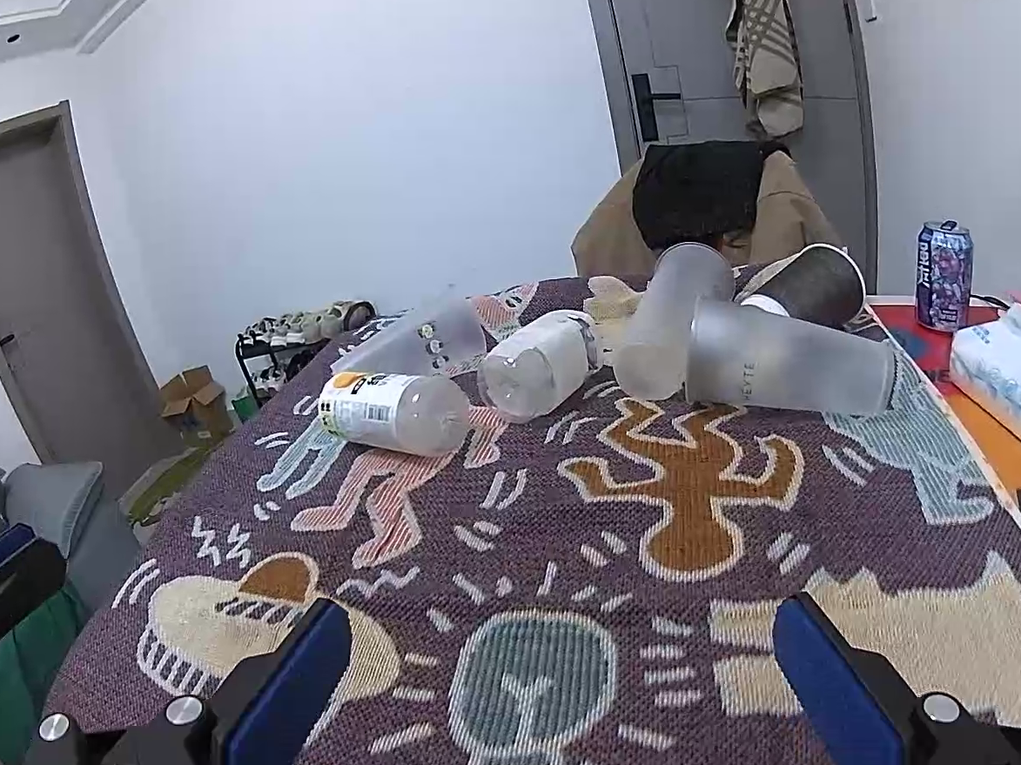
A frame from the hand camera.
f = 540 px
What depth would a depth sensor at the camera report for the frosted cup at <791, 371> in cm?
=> 35.7 cm
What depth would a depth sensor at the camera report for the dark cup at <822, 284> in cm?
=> 43.9 cm
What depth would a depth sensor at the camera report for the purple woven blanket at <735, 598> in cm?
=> 25.0 cm
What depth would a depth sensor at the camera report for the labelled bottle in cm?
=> 38.7 cm
